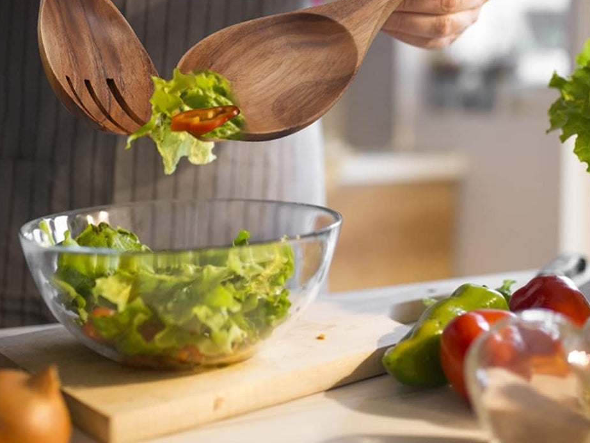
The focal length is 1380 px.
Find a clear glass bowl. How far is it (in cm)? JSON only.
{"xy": [183, 277], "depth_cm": 88.7}
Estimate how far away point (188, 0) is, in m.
1.284
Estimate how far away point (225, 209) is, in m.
1.065
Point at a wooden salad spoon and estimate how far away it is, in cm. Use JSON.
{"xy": [333, 33], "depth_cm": 105.3}
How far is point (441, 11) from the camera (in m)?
1.124
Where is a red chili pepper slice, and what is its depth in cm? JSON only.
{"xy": [203, 119], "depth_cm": 103.1}
